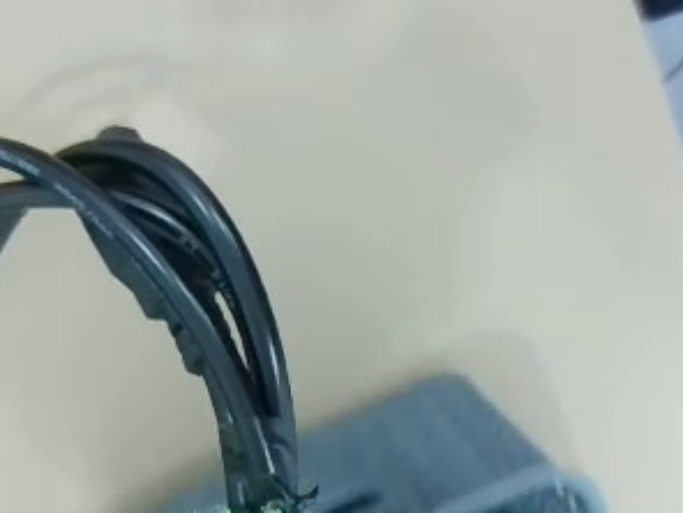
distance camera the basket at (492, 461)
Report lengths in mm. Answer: 291 millimetres
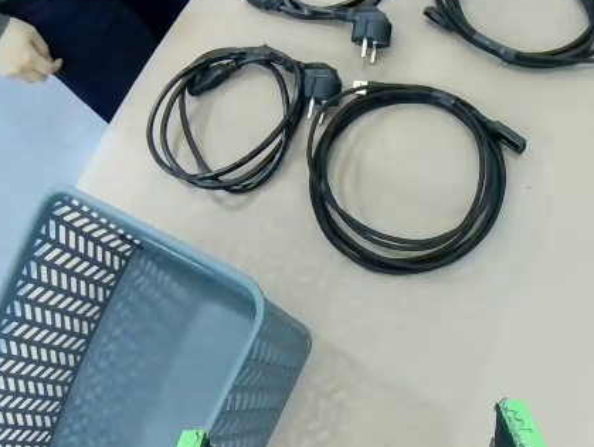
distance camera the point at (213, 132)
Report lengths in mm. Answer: 501 millimetres
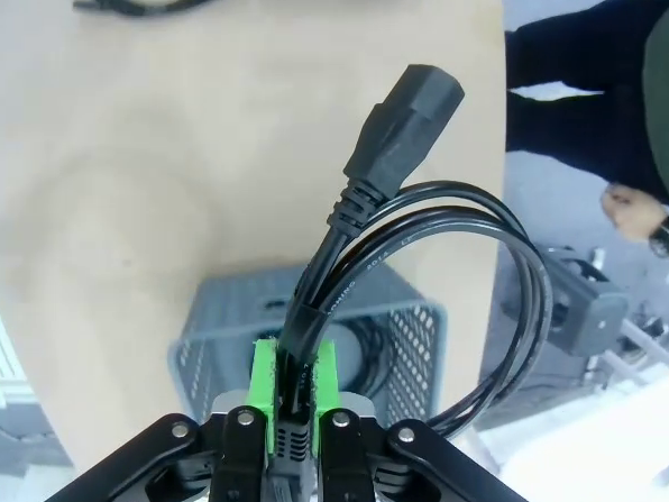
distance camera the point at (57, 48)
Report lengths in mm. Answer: 288 millimetres
